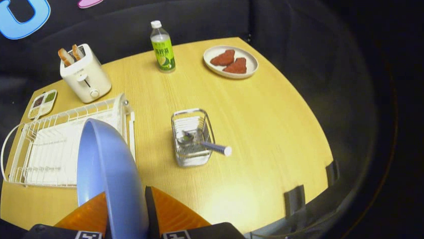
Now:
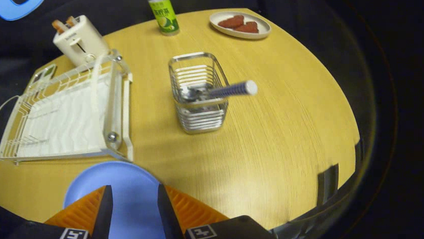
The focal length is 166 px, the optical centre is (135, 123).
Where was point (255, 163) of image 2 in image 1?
[231, 189]
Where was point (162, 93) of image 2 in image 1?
[161, 133]
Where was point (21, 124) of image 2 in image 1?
[29, 151]
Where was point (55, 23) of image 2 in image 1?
[61, 53]
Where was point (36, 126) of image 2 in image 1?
[44, 153]
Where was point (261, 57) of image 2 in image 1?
[245, 98]
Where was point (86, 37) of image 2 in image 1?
[92, 73]
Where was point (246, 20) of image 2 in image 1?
[236, 56]
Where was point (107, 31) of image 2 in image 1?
[107, 59]
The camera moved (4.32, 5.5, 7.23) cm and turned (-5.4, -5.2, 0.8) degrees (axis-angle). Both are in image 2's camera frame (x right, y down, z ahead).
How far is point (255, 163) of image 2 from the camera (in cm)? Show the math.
In image 1: (231, 189)
Lens distortion: too large to triangulate
Estimated depth: about 18.0 cm
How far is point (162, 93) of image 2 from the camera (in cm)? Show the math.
In image 1: (161, 133)
Lens distortion: too large to triangulate
Estimated depth: about 31.5 cm
